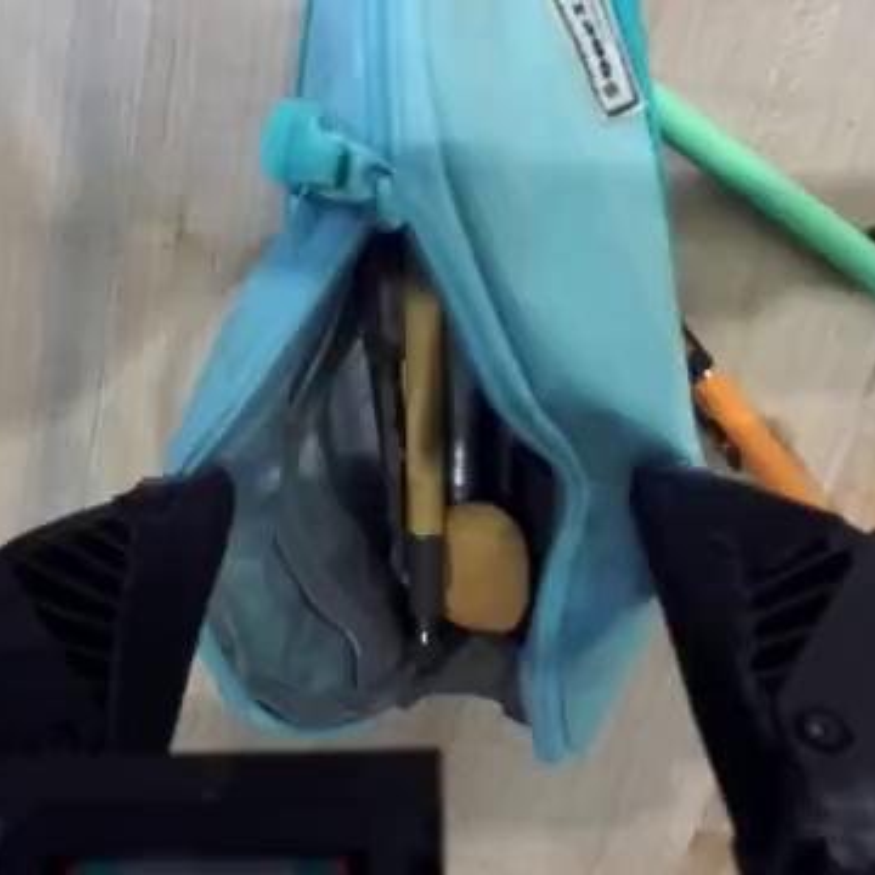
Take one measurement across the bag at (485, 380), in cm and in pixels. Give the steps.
True size ~ 11.1 cm
Opposite edges: (200, 380), (686, 380)
Apparent size = 686 - 200 = 486 px
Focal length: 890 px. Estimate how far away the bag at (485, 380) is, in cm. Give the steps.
Distance from the camera = focal length * true size / apparent size = 890 * 11.1 / 486 = 20.3 cm
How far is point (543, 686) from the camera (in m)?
0.210
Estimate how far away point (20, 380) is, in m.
0.289
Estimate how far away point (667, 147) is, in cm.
24.6
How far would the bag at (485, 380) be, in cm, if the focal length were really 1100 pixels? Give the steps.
Distance from the camera = focal length * true size / apparent size = 1100 * 11.1 / 486 = 25.1 cm
